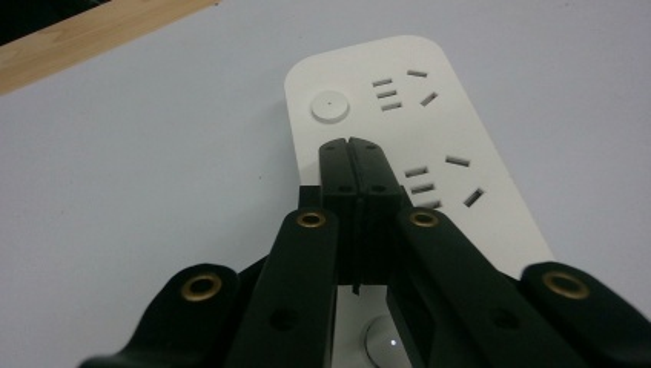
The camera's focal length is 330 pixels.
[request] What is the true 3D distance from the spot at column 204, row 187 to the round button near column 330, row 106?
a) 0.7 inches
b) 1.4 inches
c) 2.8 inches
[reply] c
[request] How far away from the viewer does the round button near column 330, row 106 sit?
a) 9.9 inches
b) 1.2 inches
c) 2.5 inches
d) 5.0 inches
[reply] d
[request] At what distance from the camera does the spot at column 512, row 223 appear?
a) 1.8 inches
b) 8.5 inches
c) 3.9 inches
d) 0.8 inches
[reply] c
